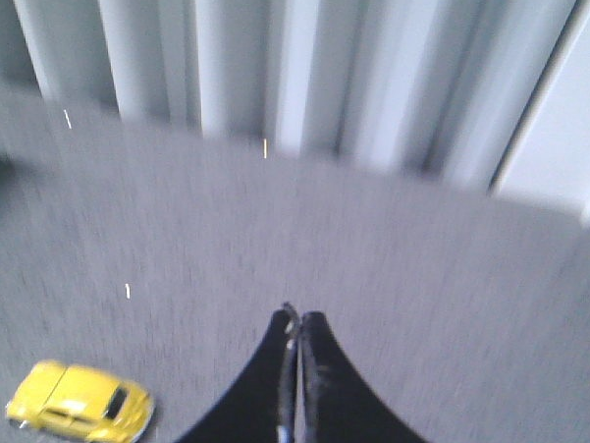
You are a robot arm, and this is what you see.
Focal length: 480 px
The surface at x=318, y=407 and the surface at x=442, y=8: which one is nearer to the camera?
surface at x=318, y=407
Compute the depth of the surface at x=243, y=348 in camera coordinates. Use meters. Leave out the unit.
0.447
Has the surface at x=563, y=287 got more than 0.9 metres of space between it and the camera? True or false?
false
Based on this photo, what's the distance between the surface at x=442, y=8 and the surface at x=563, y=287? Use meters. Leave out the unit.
0.332
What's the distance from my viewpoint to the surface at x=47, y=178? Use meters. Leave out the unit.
0.590
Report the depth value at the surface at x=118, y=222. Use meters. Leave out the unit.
0.547
